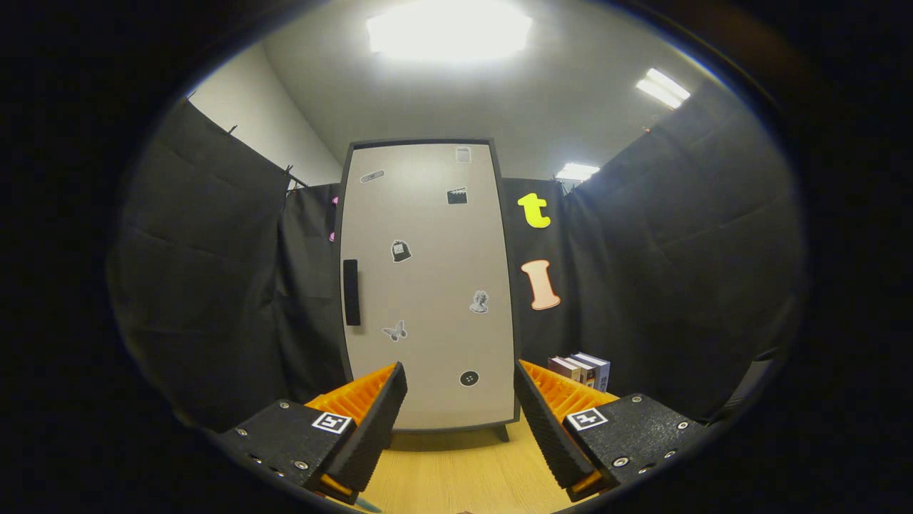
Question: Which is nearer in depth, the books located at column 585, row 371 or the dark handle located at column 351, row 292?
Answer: dark handle

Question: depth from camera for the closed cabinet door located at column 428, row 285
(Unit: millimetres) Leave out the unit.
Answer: 451

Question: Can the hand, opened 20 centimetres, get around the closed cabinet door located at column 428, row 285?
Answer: No

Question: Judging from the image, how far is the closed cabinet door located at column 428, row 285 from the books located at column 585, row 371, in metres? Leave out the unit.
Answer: 0.484

